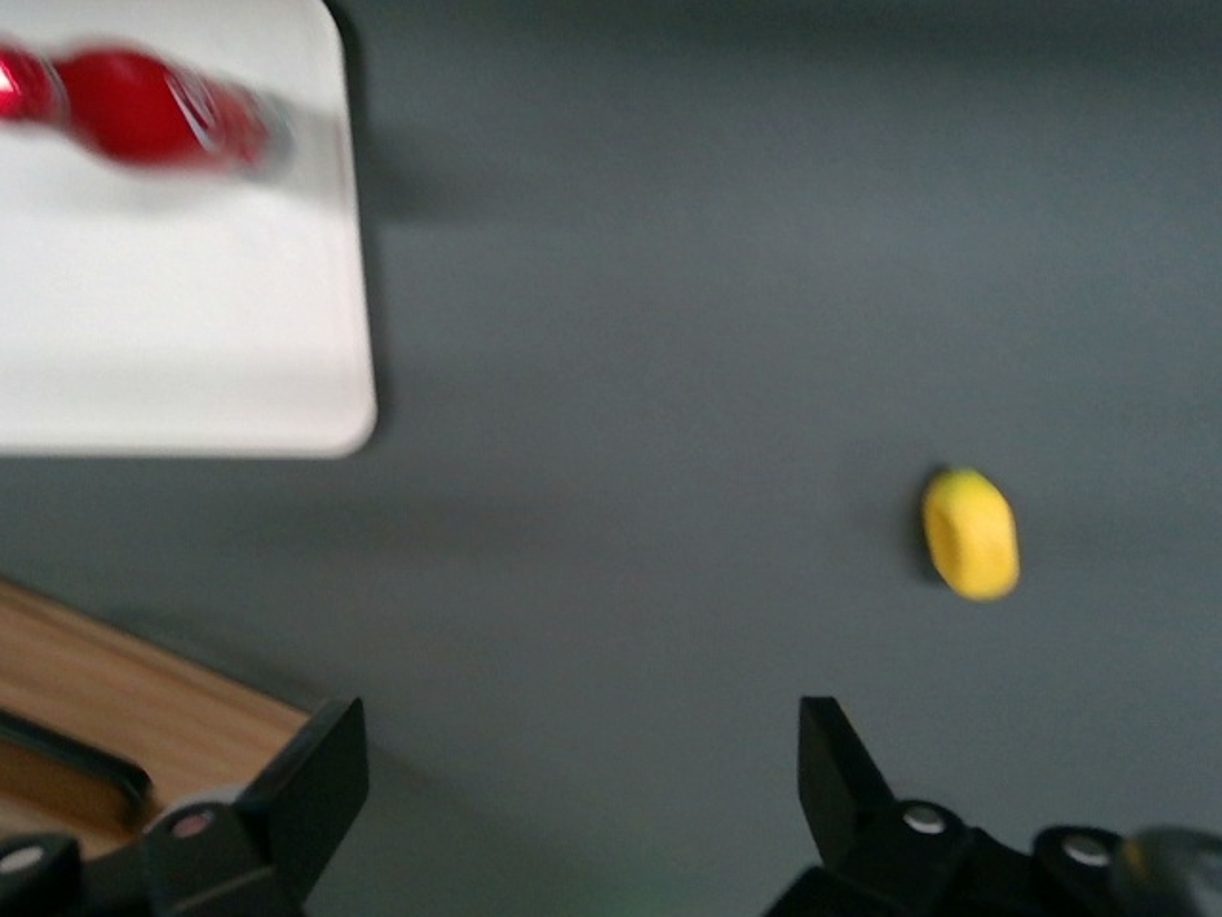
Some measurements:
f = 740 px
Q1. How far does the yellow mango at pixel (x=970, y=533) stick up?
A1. approx. 2.1 in

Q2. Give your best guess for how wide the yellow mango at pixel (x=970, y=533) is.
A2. approx. 2.1 in

